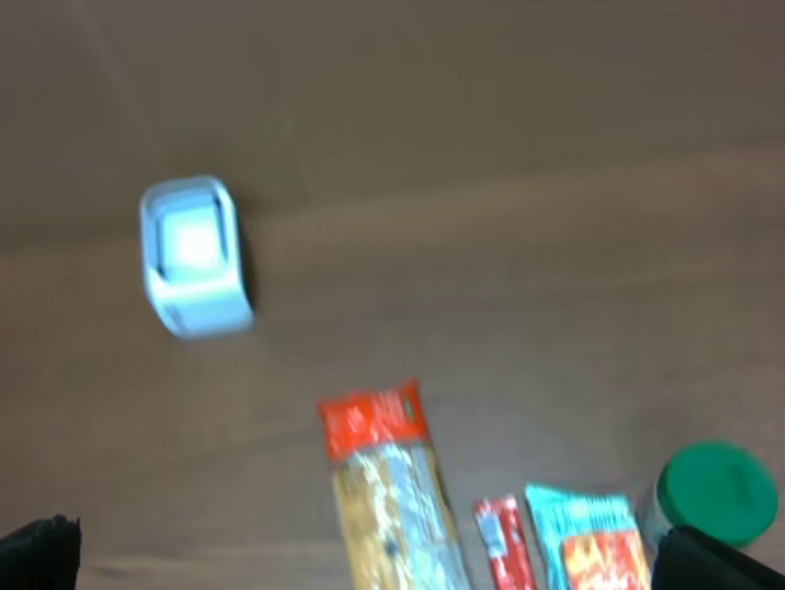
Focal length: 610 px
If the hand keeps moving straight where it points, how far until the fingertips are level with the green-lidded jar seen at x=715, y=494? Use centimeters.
23.4 cm more.

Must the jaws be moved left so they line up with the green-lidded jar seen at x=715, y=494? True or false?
false

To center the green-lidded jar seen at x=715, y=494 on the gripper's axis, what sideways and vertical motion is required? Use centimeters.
Move the gripper 21.9 cm to the right and 18.0 cm down.

